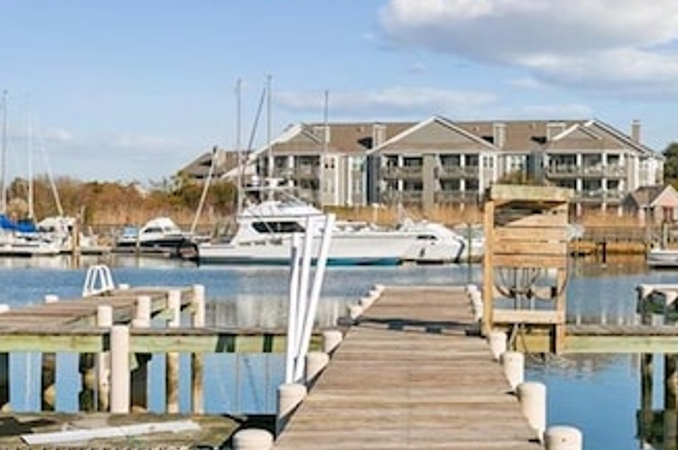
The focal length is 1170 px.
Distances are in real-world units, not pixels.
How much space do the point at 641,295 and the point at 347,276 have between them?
130 ft

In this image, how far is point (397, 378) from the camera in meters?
13.2

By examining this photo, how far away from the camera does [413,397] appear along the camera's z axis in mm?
11953

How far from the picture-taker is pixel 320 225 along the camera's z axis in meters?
19.8

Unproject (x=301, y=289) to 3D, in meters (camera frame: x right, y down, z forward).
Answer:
(-0.52, 0.91, 16.61)

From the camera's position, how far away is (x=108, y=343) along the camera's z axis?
684 inches

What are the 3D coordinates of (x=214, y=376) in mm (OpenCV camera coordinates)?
(-2923, 3573, 27880)

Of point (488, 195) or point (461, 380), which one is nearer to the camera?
point (461, 380)

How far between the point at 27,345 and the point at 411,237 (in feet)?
184

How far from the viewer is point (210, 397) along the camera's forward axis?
25110 millimetres

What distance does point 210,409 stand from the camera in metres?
23.7

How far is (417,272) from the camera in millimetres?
65315

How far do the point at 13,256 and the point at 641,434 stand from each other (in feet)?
219

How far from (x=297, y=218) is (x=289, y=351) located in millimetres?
54622

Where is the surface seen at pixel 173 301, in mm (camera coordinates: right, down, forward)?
(-3396, 1581, 24377)

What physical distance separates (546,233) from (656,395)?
373 inches

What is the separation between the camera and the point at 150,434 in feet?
46.4

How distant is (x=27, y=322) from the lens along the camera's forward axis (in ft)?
61.5

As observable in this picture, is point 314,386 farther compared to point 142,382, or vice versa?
point 142,382

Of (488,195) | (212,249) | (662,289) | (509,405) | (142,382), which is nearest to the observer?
(509,405)

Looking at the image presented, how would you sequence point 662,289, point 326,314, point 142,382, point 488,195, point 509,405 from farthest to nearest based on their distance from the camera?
point 326,314
point 662,289
point 142,382
point 488,195
point 509,405

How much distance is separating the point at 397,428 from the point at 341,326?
31.5 feet
